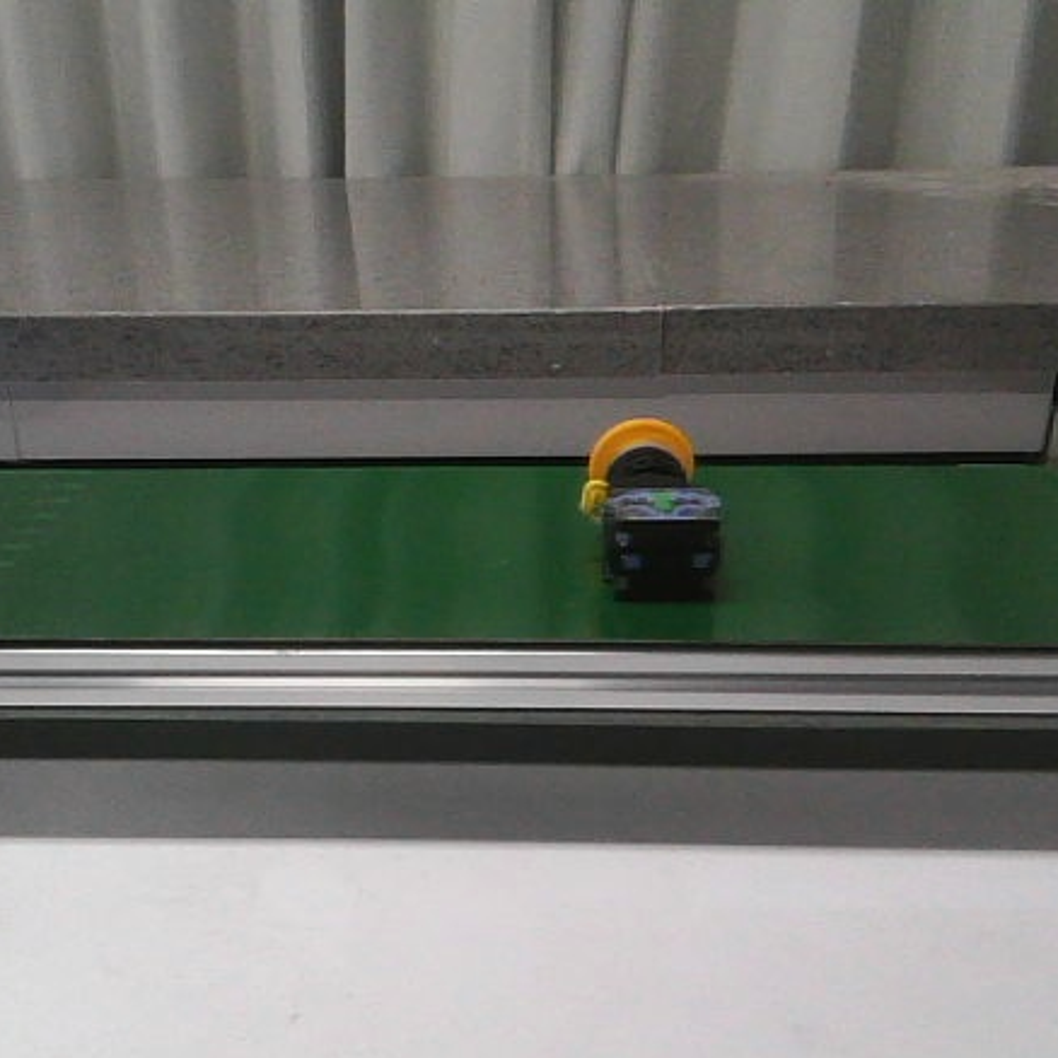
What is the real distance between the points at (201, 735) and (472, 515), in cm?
12.9
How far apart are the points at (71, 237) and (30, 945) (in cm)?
110.3
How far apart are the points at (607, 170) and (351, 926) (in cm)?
102.1
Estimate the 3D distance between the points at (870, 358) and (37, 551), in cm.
44.9
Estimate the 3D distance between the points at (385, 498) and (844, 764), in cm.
19.6
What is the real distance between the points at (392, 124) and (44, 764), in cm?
96.3
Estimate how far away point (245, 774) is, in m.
0.413
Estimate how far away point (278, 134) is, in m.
1.283
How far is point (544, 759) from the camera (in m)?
0.418
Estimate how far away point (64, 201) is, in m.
1.264
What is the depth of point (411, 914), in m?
0.348
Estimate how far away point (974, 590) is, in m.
0.377
